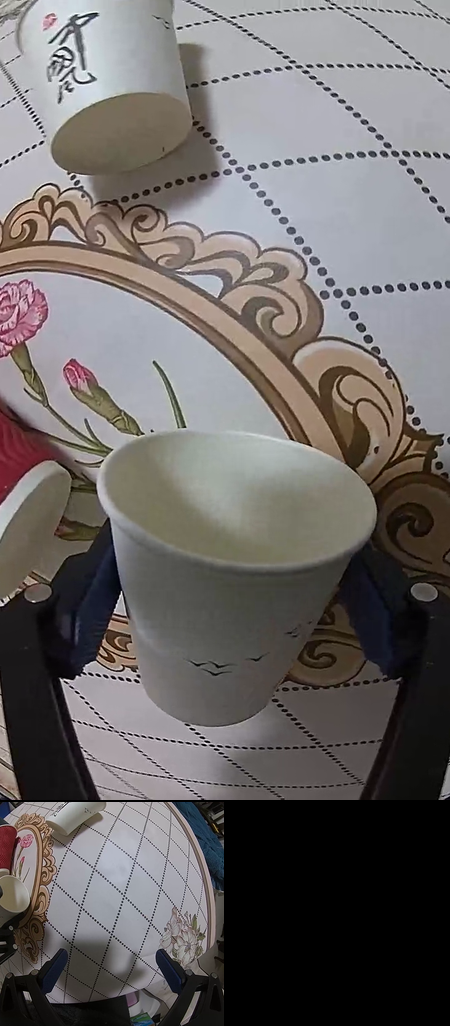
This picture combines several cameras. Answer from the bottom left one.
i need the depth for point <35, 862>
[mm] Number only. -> 142
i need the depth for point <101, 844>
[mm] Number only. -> 152
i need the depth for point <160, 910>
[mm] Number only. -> 172
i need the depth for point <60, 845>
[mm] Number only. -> 144
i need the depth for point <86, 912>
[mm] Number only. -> 161
